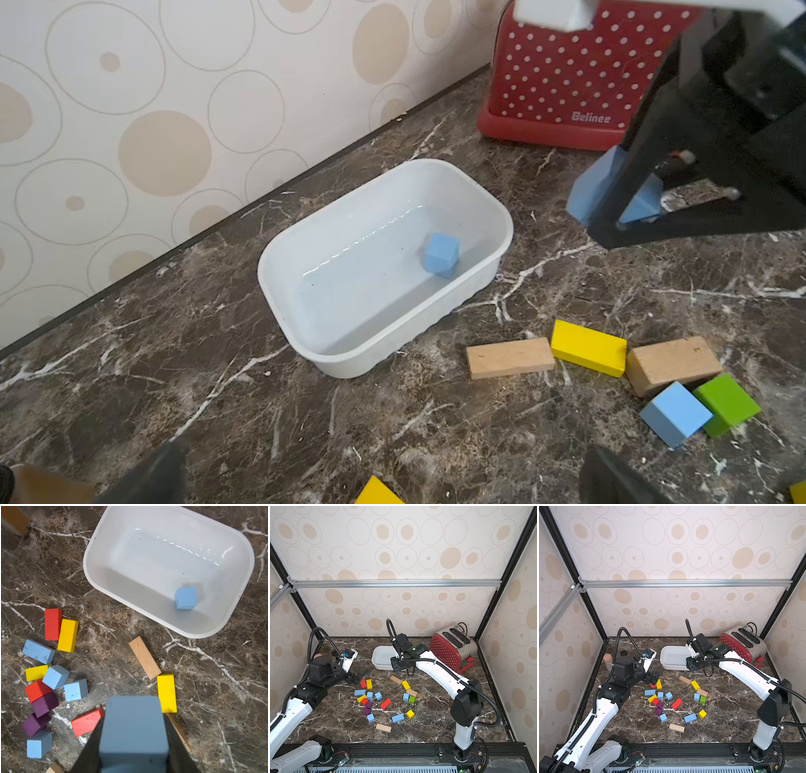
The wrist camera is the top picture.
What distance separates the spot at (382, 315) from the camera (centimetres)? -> 41.7 centimetres.
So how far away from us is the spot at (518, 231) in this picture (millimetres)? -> 473 millimetres.
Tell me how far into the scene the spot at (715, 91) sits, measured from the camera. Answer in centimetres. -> 13.6 centimetres.
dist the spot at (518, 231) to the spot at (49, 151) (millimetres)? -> 519 millimetres.
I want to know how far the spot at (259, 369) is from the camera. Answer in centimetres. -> 39.8 centimetres.
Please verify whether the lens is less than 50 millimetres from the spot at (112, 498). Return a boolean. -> False
